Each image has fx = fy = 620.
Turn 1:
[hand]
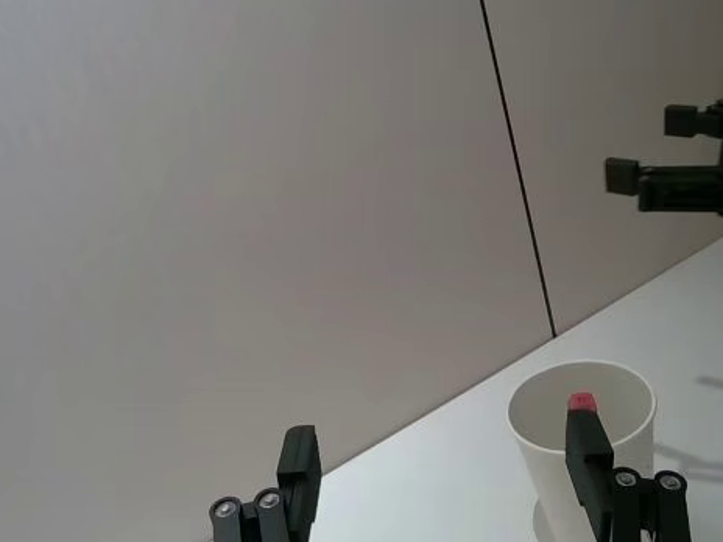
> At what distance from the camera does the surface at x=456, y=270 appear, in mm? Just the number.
567
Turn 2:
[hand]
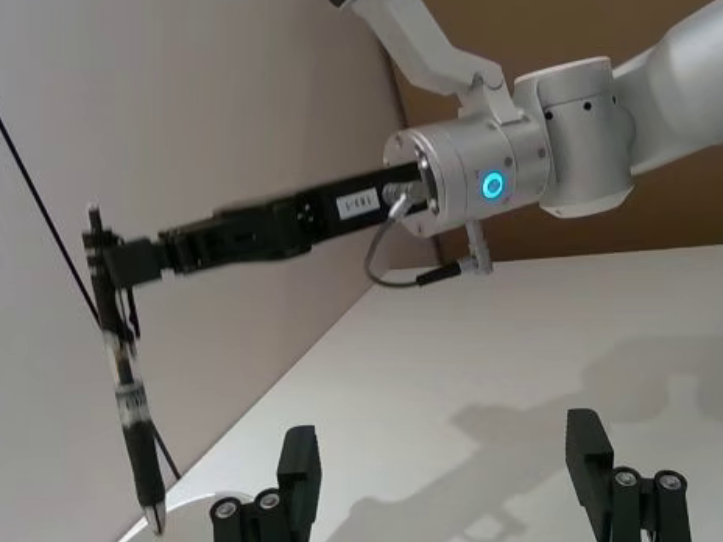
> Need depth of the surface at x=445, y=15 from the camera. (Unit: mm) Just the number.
807
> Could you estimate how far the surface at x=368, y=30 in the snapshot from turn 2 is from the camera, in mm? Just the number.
888
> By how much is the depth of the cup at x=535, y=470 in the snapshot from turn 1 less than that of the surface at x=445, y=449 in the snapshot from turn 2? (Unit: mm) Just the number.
153
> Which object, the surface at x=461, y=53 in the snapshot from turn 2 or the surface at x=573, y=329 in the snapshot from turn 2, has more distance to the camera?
surface at x=573, y=329 in the snapshot from turn 2
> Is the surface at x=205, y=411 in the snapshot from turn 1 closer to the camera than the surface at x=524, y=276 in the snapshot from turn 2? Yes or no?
Yes
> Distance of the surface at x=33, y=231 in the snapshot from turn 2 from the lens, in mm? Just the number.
483
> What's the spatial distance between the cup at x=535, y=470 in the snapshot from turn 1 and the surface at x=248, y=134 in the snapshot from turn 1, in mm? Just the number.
304
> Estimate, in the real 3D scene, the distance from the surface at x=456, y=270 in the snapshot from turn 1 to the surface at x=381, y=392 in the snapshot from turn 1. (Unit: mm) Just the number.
132
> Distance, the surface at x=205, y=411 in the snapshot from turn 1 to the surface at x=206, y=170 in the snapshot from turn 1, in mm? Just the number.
190
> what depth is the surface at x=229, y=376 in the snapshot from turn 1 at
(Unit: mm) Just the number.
503
